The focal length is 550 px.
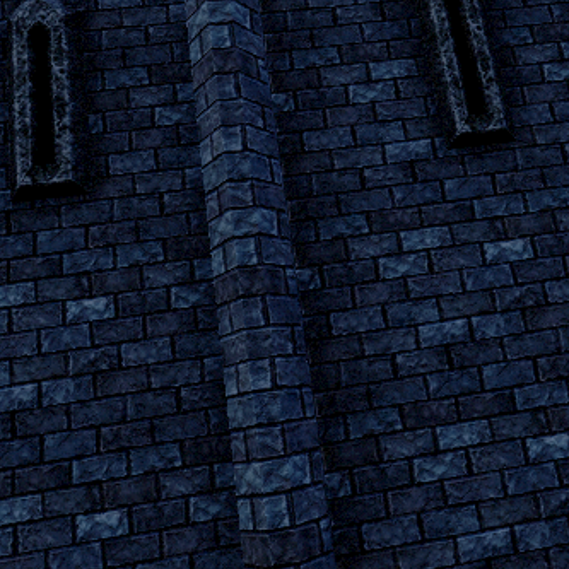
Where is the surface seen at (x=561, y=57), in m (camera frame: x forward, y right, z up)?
(4.43, 2.38, 1.94)

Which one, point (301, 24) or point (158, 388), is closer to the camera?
point (158, 388)

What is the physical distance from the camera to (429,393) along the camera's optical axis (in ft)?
12.6

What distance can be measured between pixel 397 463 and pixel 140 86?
3.57m

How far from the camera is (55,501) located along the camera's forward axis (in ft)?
12.9

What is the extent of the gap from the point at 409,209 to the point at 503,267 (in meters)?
0.86

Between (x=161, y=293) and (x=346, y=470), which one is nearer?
(x=346, y=470)

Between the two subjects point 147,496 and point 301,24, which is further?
point 301,24

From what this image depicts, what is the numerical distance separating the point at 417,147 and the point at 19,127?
307 cm

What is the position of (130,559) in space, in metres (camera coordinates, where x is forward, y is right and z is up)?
(3.79, -0.99, -1.84)

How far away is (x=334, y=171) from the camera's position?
171 inches

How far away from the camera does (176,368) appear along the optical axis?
161 inches

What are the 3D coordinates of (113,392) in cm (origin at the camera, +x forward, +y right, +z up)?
(408, -117, -77)

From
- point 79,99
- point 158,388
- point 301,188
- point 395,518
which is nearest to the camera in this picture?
point 395,518

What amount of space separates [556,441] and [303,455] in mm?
1935

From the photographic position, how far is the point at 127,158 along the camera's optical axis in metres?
4.54

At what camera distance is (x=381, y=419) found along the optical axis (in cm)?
384

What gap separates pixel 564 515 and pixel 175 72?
452 cm

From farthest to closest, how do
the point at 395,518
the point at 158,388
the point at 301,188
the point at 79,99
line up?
the point at 79,99 → the point at 301,188 → the point at 158,388 → the point at 395,518

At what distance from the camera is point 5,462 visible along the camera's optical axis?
159 inches

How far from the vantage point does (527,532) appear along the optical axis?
355 cm

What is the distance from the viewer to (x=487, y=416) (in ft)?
12.4

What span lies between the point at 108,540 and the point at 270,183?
2617 mm
